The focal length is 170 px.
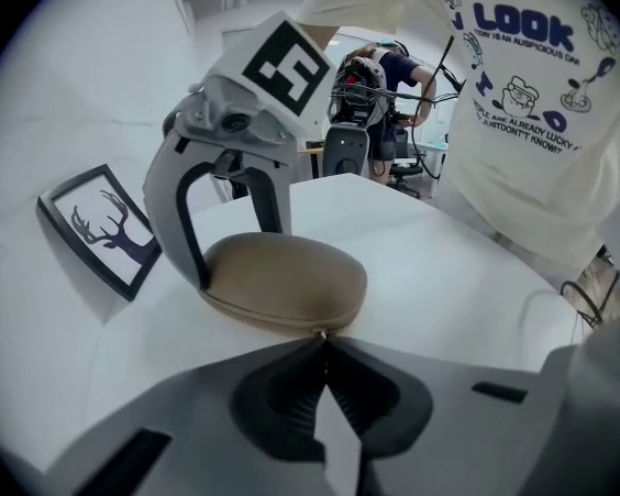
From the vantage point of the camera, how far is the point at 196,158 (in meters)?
0.097

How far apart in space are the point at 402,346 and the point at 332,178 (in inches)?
18.69

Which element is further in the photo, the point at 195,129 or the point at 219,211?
the point at 219,211

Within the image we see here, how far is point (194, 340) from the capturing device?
134 mm

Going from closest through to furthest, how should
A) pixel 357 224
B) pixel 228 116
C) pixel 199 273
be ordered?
1. pixel 228 116
2. pixel 199 273
3. pixel 357 224

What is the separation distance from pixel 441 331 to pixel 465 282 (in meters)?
0.083

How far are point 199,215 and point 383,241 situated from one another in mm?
435

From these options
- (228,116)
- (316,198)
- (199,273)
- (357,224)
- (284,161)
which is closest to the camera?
(228,116)

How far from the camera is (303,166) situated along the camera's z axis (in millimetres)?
1949

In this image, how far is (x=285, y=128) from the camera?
121mm

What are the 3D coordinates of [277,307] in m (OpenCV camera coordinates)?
(-0.023, 0.041, 0.110)

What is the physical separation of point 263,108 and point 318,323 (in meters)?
0.159

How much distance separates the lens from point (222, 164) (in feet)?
0.431

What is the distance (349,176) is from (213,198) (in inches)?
44.03

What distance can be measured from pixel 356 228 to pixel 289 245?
156 millimetres

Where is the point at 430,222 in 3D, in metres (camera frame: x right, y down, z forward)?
(0.209, -0.047, 0.248)

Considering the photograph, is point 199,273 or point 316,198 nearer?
point 199,273

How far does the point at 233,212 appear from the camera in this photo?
364 millimetres

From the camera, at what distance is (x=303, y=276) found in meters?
0.110

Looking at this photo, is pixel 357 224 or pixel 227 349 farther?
pixel 357 224

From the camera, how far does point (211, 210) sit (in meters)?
0.402

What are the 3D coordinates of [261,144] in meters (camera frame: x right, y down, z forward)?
(-0.041, -0.086, 0.125)

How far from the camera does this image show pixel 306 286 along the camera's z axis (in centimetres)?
10.5
